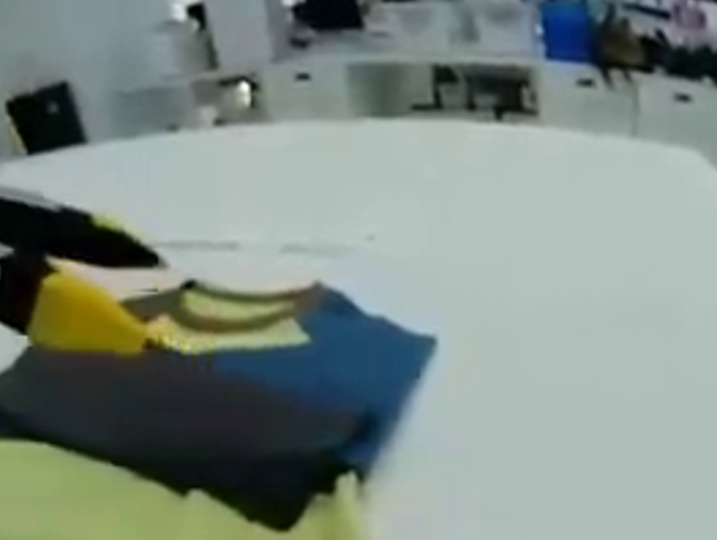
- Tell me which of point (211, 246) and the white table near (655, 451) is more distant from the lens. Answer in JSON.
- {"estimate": "point (211, 246)"}
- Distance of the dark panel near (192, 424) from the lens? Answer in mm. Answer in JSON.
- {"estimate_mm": 338}
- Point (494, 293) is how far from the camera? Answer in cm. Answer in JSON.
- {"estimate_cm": 47.5}
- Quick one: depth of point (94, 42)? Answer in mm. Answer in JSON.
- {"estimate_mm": 2794}
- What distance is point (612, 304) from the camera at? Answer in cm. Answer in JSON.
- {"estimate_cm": 45.6}
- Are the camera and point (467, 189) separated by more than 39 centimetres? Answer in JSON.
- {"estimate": true}
